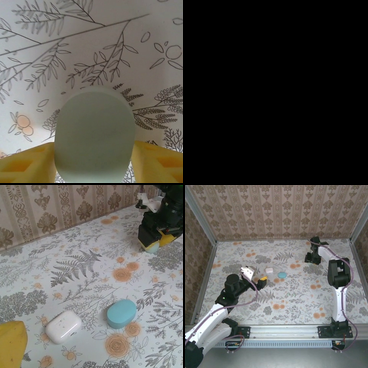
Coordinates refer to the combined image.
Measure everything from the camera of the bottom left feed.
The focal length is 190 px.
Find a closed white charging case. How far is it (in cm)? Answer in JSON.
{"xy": [63, 326], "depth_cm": 32.4}
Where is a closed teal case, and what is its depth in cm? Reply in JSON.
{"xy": [121, 313], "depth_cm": 34.2}
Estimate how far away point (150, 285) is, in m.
0.43
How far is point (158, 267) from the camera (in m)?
0.47
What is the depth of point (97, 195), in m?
0.69
